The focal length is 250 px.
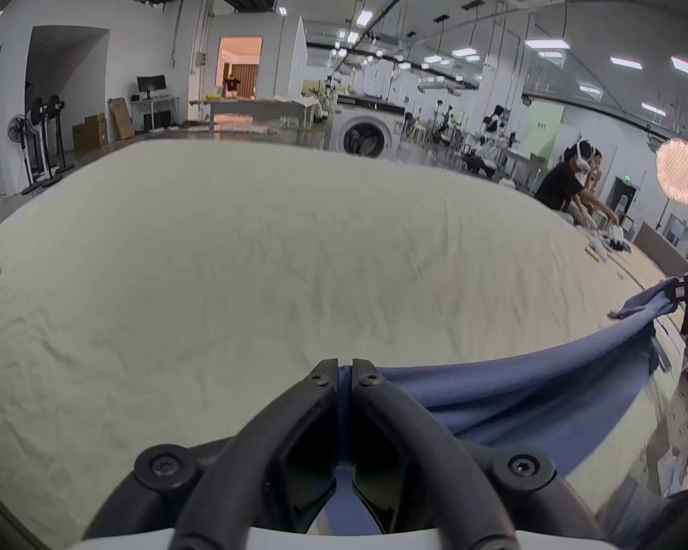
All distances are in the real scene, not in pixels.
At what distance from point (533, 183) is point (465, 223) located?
576.0 centimetres

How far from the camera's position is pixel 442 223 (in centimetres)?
50.9

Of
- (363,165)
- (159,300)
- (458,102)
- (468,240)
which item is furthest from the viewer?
(458,102)

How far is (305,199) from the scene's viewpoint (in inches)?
19.03

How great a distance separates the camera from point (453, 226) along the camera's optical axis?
1.679 feet

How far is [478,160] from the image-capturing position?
4.090m

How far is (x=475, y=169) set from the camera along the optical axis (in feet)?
13.958

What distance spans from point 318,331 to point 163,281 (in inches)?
7.58

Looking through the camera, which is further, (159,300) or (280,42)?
(280,42)

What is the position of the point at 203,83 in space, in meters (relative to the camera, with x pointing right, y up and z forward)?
(-3.578, 4.721, 4.456)

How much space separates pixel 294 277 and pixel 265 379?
0.442 feet

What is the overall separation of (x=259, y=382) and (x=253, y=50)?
7.592 metres

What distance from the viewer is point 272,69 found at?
4637 mm

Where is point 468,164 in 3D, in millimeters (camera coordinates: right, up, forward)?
(2455, 2122, 4236)

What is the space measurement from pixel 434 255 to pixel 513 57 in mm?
8090

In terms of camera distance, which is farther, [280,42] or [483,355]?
[280,42]

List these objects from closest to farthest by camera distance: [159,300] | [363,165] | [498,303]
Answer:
1. [159,300]
2. [498,303]
3. [363,165]

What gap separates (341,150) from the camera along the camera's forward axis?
74.50 inches

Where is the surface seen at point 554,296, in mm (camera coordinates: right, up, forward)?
(391, -50, 365)

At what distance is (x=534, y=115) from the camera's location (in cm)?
373.4

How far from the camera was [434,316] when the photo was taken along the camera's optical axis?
292mm

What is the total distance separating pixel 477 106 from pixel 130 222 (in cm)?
790.9

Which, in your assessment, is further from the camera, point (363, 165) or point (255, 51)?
point (255, 51)
